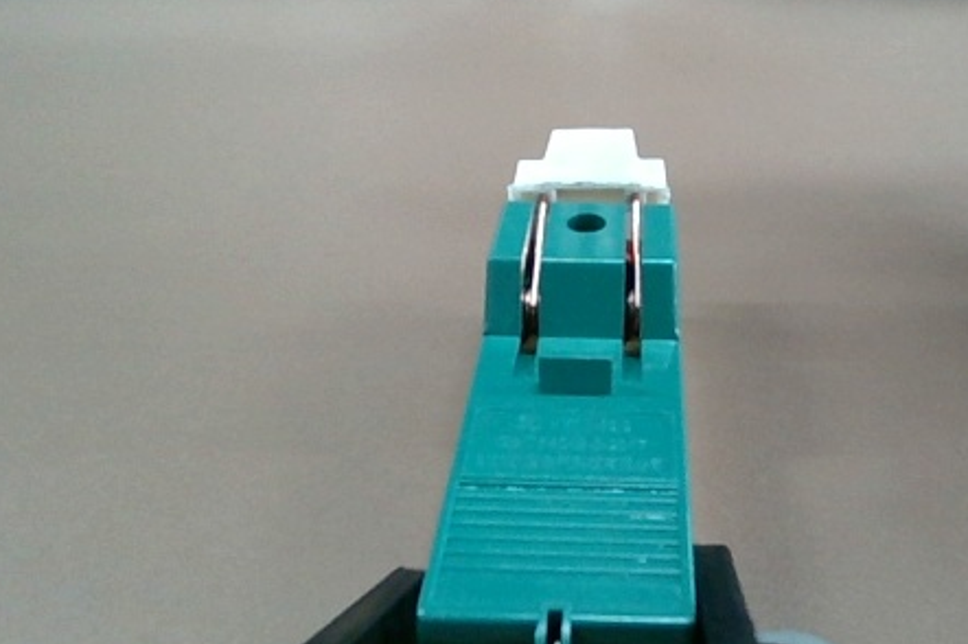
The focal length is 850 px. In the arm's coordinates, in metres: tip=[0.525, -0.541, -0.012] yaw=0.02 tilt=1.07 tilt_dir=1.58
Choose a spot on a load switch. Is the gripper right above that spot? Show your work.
Load switch: at (572, 474)
Where the gripper would land: (557, 595)
Offset right in the picture ≈ 0.003 m
Offset up in the picture ≈ 0.000 m
Picture right, in the arm's axes = (cos(yaw), sin(yaw)) = (cos(0.02), sin(0.02)) = (1.000, 0.020)
Picture up, in the arm's axes = (-sin(yaw), cos(yaw)) = (-0.020, 1.000)
Move = offset right × picture right + offset up × picture up = 0.003 × (1.000, 0.020) + 0.000 × (-0.020, 1.000) = (0.003, 0.000) m
New position = tip + move = (0.525, -0.541) + (0.003, 0.000) = (0.528, -0.541) m
Distance to move = √(0.003² + 0.000²) = 0.003 m
Lined up (within 0.02 m)? 0.003 < 0.02, so yes
